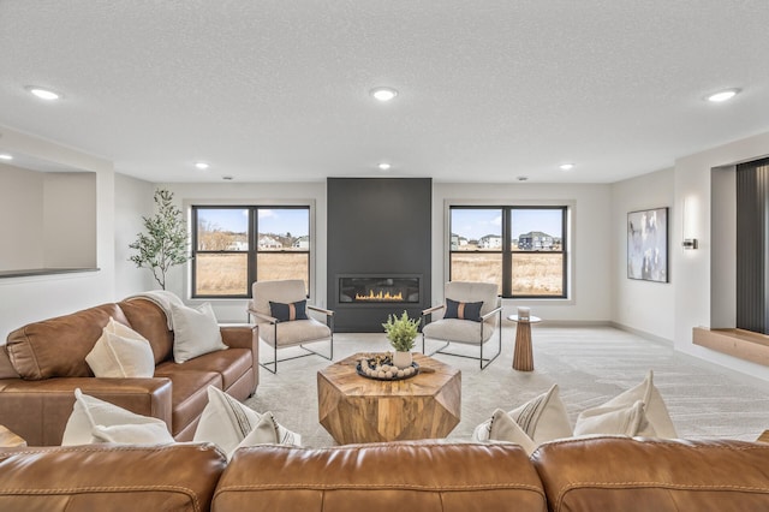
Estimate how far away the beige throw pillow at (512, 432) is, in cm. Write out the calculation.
Edge pixels: (489, 427), (536, 446)
Physical size ≈ 15.5 cm
Size in the image = √((536 − 489)² + (446 − 427)²) = 51 px
Focal length ≈ 360 px
Depth = focal length × physical size ÷ size in the image = 360 × 15.5 ÷ 51 = 109.4 cm
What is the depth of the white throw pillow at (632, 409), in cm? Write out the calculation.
Edge pixels: (573, 431), (676, 430)
Physical size ≈ 32.7 cm
Size in the image = √((676 − 573)² + (431 − 430)²) = 103 px
Depth = focal length × physical size ÷ size in the image = 360 × 32.7 ÷ 103 = 114.3 cm
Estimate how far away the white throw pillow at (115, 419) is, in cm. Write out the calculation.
Edge pixels: (61, 442), (174, 442)
Physical size ≈ 34.0 cm
Size in the image = 174 − 61 = 113 px
Depth = focal length × physical size ÷ size in the image = 360 × 34.0 ÷ 113 = 108.3 cm
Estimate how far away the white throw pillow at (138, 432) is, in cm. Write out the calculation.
Edge pixels: (95, 437), (169, 431)
Physical size ≈ 20.9 cm
Size in the image = √((169 − 95)² + (437 − 431)²) = 74 px
Depth = focal length × physical size ÷ size in the image = 360 × 20.9 ÷ 74 = 101.7 cm
